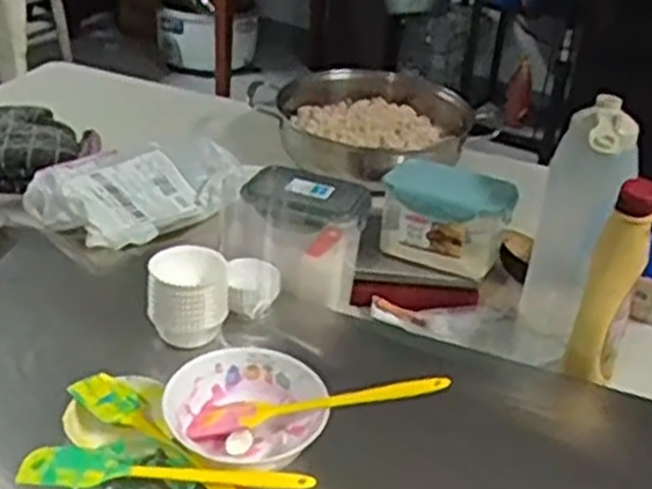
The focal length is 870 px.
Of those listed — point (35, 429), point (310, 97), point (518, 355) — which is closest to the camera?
point (35, 429)

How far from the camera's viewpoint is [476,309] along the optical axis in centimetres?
98.0

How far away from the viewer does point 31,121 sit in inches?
47.25

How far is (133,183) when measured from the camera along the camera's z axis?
1052 millimetres

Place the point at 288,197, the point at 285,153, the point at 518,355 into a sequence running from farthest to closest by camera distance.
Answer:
the point at 285,153 > the point at 518,355 > the point at 288,197

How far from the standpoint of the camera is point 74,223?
98.2cm

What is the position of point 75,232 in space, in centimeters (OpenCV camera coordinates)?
(-28.2, -1.4, 98.5)

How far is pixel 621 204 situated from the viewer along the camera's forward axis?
0.787 meters

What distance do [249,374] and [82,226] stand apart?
33.7 cm

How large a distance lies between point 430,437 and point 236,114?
0.777m

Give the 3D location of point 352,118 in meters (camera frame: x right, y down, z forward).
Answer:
(0.043, -0.202, 1.400)

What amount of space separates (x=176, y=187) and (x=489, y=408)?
46.0 centimetres

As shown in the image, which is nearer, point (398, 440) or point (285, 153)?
point (398, 440)

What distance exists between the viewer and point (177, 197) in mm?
1064

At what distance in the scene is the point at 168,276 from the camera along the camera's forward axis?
80.8cm

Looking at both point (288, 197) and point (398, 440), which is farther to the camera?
point (288, 197)

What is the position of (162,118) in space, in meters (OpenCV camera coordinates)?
(-0.285, -0.219, 1.525)

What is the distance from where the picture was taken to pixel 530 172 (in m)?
1.318

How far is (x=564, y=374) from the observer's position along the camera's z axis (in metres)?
0.844

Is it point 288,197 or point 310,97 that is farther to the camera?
point 310,97

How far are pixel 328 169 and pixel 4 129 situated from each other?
444 millimetres

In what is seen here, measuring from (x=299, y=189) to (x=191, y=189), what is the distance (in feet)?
0.683

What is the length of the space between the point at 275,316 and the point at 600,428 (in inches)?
13.80
